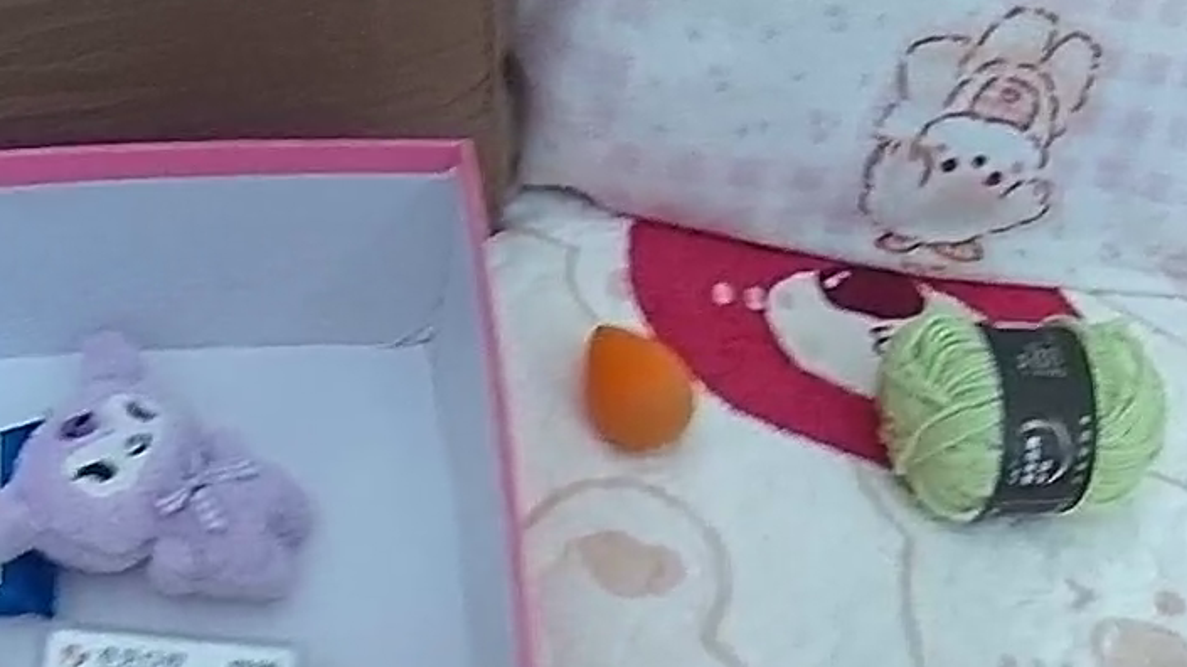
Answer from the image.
A point further along the ray from the orange egg-shaped sponge past the purple plush toy lies on which side of the purple plush toy, left or right? Return JSON. -> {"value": "left"}
Sweeping upward from the bottom border of the picture, would the orange egg-shaped sponge be reached before the purple plush toy? Return JSON. -> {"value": "no"}
If the robot kept only the left half of the image, would the green yarn ball still be visible? Return JSON. -> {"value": "no"}
From which side of the photo should a sideways-moving cover start so that the green yarn ball stays visible longer than the purple plush toy, left or right? Return JSON. -> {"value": "left"}
